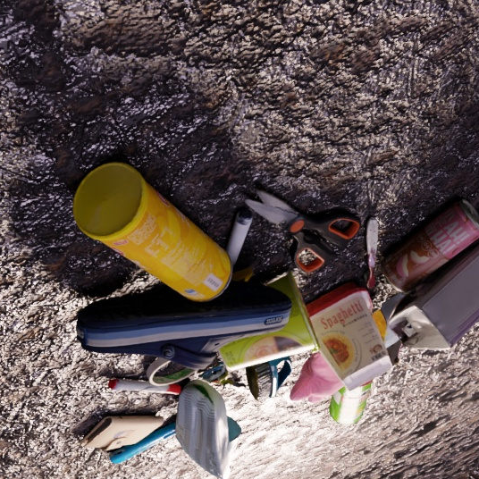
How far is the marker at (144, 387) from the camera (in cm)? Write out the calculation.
Edge pixels: (107, 384), (181, 389)
Real span across the view ≈ 10.6 cm
Span in the image = √((181 - 107)² + (389 - 384)²) = 74 px
Focal length ≈ 820 px
Depth = focal length · real span / span in the image = 820 · 10.6 / 74 = 117.5 cm
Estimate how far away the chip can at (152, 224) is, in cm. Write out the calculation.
Edge pixels: (83, 178), (215, 298)
Real span across the view ≈ 17.4 cm
Span in the image = √((215 - 83)² + (298 - 178)²) = 178 px
Depth = focal length · real span / span in the image = 820 · 17.4 / 178 = 80.2 cm
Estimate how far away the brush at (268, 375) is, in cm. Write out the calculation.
Edge pixels: (247, 383), (291, 371)
Real span across the view ≈ 7.2 cm
Span in the image = √((291 - 247)² + (383 - 371)²) = 46 px
Depth = focal length · real span / span in the image = 820 · 7.2 / 46 = 128.3 cm
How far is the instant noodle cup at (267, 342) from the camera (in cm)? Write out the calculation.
Edge pixels: (219, 354), (311, 327)
Real span across the view ≈ 12.4 cm
Span in the image = √((311 - 219)² + (354 - 327)²) = 96 px
Depth = focal length · real span / span in the image = 820 · 12.4 / 96 = 105.9 cm
